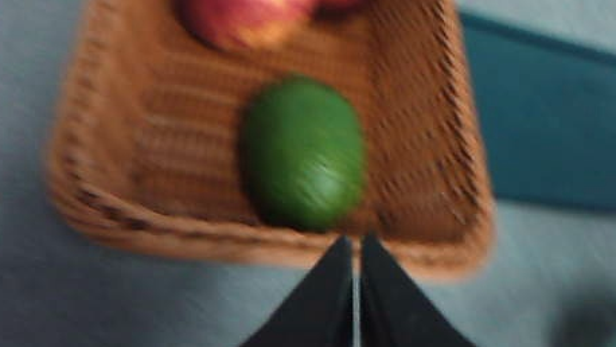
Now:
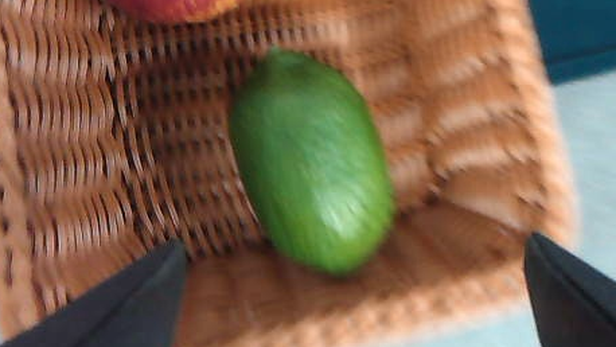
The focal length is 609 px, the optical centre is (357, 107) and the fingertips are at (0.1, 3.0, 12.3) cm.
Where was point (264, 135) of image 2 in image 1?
[287, 104]
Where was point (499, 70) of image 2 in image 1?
[449, 133]
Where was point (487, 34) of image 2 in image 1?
[443, 111]
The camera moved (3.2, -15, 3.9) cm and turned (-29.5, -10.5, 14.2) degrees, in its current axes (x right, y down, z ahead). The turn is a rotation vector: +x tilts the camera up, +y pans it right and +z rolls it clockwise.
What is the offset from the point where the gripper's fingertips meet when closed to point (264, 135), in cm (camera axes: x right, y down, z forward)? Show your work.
Same point in image 1: (287, 104)
Lens distortion: small
With the camera's turn undone = (287, 104) rotated by (29.5, 10.5, -14.2) degrees = (357, -232)
Shift in y = -232 - 135 = -367 px
Pixels from centre = -232 - 107 = -339 px
Depth = (focal length · move down - pixels from centre · move ahead) / shift = (609 · (-15) - (-339) · 3.9) / (-367) = (-9135 - (-1322.1)) / (-367) = -7812.9 / (-367) = 21.3 cm
Right of the camera = (x - centre x) · depth / focal length = (264 - 357) · 21.3 / 609 = -3.3 cm
Down from the camera = (y - centre y) · depth / focal length = (135 - 107) · 21.3 / 609 = 1.0 cm
Offset = (right, down, depth) - fingertips = (-3.3, 1.0, 21.3) - (0.1, 3.0, 12.3) = (-3.4, -2.0, 9.0) cm
Would the fingertips close on that exact spot? no
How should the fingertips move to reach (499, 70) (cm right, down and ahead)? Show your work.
Same point in image 1: (449, 133)
Lens distortion: small
With the camera's turn undone = (449, 133) rotated by (29.5, 10.5, -14.2) degrees = (550, -255)
Shift in y = -255 - 70 = -325 px
Pixels from centre = -255 - 107 = -362 px
Depth = (focal length · move down - pixels from centre · move ahead) / shift = (609 · (-15) - (-362) · 3.9) / (-325) = (-9135 - (-1411.8)) / (-325) = -7723.2 / (-325) = 23.8 cm
Right of the camera = (x - centre x) · depth / focal length = (499 - 357) · 23.8 / 609 = 5.5 cm
Down from the camera = (y - centre y) · depth / focal length = (70 - 107) · 23.8 / 609 = -1.4 cm
Offset = (right, down, depth) - fingertips = (5.5, -1.4, 23.8) - (0.1, 3.0, 12.3) = (5.4, -4.4, 11.5) cm
Would the fingertips close on that exact spot? no
